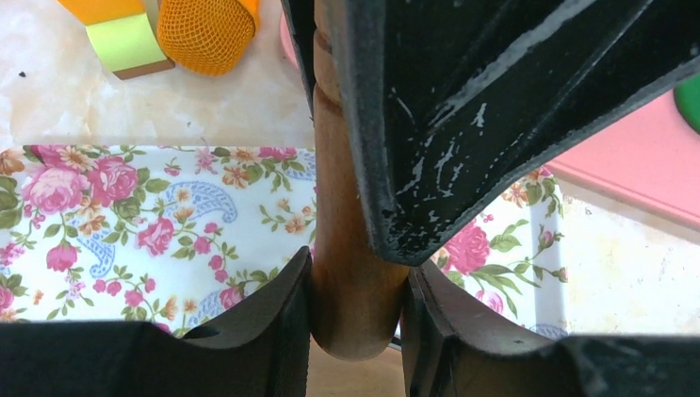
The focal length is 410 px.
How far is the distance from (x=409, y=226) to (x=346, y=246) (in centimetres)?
2.4

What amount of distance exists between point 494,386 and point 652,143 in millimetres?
237

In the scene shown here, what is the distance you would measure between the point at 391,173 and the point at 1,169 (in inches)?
9.46

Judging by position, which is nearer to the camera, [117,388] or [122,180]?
[117,388]

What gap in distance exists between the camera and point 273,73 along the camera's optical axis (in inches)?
9.30

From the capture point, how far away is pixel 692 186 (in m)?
0.22

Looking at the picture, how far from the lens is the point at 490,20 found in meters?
0.05

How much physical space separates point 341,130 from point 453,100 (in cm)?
2.3

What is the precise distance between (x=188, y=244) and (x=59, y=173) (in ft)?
0.27

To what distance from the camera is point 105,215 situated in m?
0.22

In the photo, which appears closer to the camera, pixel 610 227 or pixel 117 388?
pixel 117 388

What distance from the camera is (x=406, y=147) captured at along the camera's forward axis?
6.1 centimetres

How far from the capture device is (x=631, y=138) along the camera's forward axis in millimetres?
223

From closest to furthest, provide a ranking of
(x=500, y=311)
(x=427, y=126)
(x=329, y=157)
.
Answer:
(x=427, y=126), (x=329, y=157), (x=500, y=311)

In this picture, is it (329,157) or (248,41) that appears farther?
(248,41)

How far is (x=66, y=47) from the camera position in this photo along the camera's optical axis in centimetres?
24.1

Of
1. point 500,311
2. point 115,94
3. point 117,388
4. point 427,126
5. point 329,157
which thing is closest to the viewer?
point 117,388

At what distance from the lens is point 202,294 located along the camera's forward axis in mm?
211

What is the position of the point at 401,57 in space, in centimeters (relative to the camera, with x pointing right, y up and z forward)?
(0.6, 1.7, 5.1)

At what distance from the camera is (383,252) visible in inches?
3.17

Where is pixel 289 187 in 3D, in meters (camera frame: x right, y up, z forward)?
(-0.032, 0.006, 0.222)

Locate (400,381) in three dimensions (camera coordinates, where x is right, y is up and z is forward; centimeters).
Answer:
(2.6, -9.1, 20.1)

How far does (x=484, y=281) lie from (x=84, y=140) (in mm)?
233
